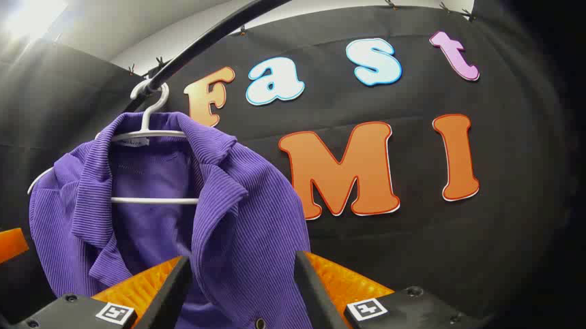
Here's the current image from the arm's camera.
- What's the z-distance of pixel (372,285) from the camera?
- 9.8 cm
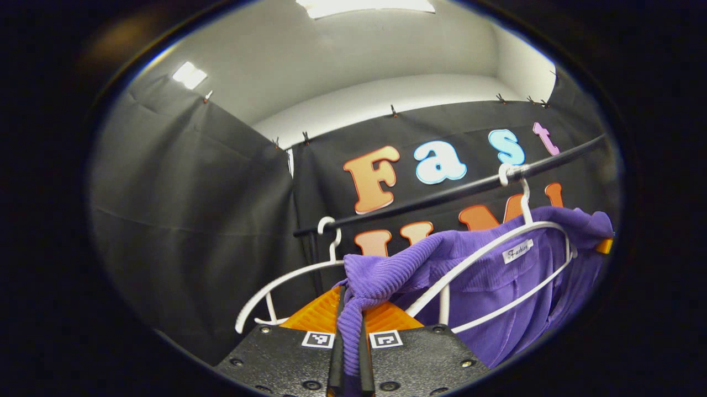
- What's the z-distance of the black rail at (442,196) from the camera?
- 22.4 cm
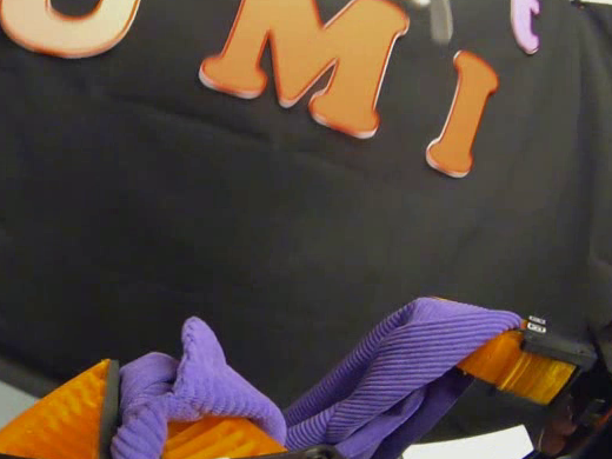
- What's the z-distance of pixel (233,77) from the camera?
- 58.5 cm
